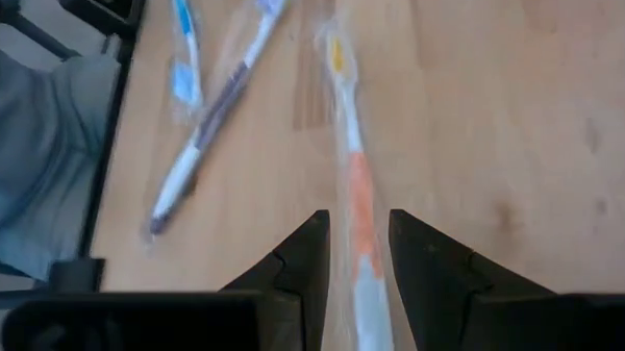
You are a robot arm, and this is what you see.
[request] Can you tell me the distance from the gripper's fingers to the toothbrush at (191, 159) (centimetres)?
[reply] 13.8cm
